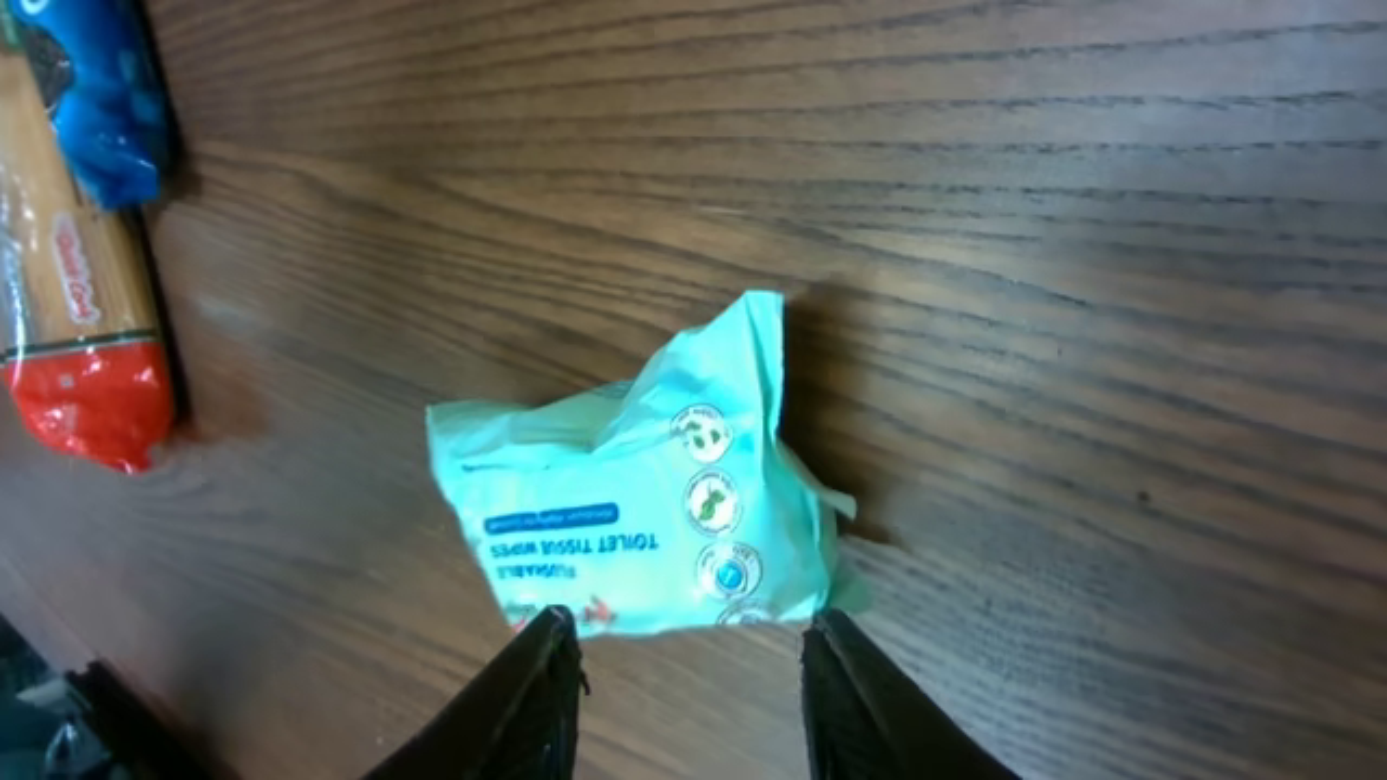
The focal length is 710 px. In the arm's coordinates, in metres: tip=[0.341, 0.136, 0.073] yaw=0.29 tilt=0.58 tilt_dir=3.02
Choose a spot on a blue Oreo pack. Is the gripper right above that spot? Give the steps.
Blue Oreo pack: pixel (79, 72)
Spot straight below the gripper: (839, 503)
Gap right in the picture ~ -0.327 m
Gap up in the picture ~ 0.120 m
Picture right, in the arm's axes = (cos(yaw), sin(yaw)) = (cos(0.29), sin(0.29)) = (0.958, 0.286)
Picture up, in the arm's axes = (-sin(yaw), cos(yaw)) = (-0.286, 0.958)
Move = gap right * picture right + gap up * picture up = -0.327 * (0.958, 0.286) + 0.120 * (-0.286, 0.958) = (-0.348, 0.021) m
New position = tip + move = (0.341, 0.136) + (-0.348, 0.021) = (-0.007, 0.157) m
Length of the move = sqrt((-0.348)**2 + 0.021**2) = 0.349 m
Lined up (within 0.02 m)? 0.349 >= 0.02, so no
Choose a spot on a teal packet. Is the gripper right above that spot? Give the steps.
Teal packet: pixel (642, 508)
Spot straight below the gripper: (839, 503)
Gap right in the picture ~ -0.040 m
Gap up in the picture ~ -0.005 m
Picture right, in the arm's axes = (cos(yaw), sin(yaw)) = (cos(0.29), sin(0.29)) = (0.958, 0.286)
Picture up, in the arm's axes = (-sin(yaw), cos(yaw)) = (-0.286, 0.958)
Move = gap right * picture right + gap up * picture up = -0.040 * (0.958, 0.286) + (-0.005) * (-0.286, 0.958) = (-0.037, -0.016) m
New position = tip + move = (0.341, 0.136) + (-0.037, -0.016) = (0.304, 0.120) m
Length of the move = sqrt((-0.037)**2 + (-0.016)**2) = 0.040 m
Lined up (within 0.02 m)? 0.040 >= 0.02, so no
